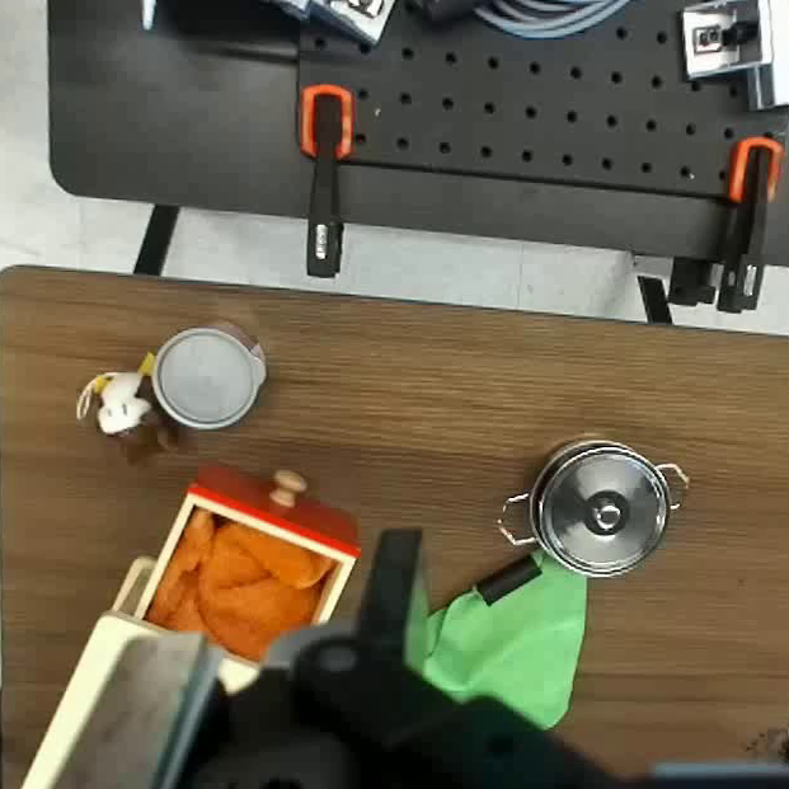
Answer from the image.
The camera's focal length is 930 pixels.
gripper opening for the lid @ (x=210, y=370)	7 cm
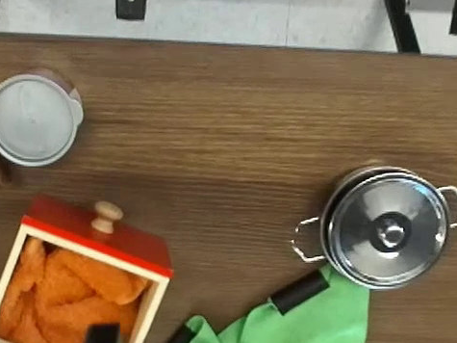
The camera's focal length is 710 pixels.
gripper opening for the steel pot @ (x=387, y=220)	10 cm
